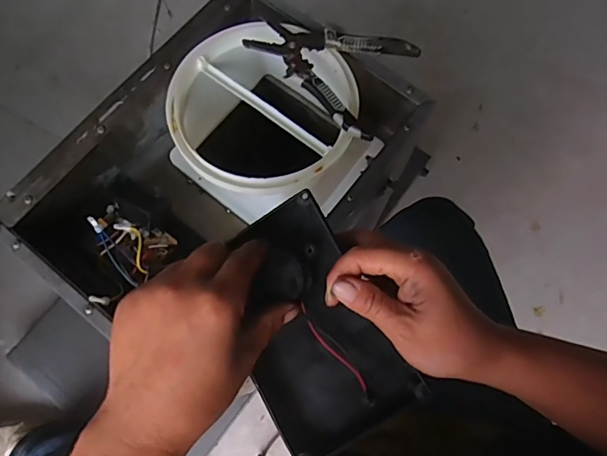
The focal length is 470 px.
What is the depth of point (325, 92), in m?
0.484
